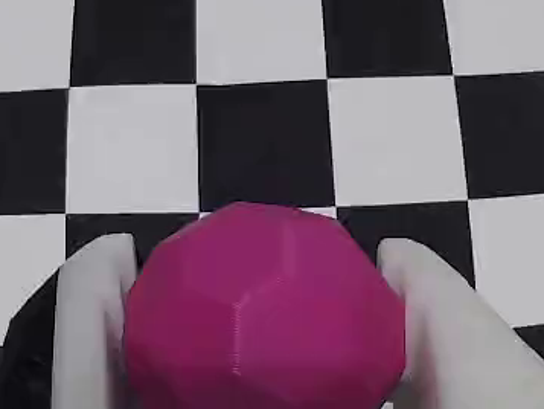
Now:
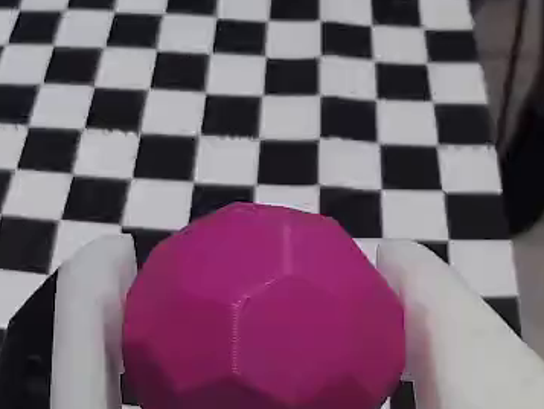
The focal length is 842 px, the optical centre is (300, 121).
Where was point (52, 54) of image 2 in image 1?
out of view
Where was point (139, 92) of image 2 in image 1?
out of view
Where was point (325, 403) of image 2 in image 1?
on the gripper
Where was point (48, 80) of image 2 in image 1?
out of view
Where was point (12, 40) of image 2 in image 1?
out of view
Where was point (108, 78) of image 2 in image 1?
out of view
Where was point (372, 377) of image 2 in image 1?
on the gripper
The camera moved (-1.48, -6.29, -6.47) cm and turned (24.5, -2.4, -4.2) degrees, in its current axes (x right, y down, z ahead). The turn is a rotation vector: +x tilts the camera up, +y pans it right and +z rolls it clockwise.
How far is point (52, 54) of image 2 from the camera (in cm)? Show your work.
Match in image 1: out of view, so can't triangulate
Depth: about 30.4 cm
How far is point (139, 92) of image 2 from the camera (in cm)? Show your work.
Match in image 1: out of view, so can't triangulate
Depth: about 29.3 cm
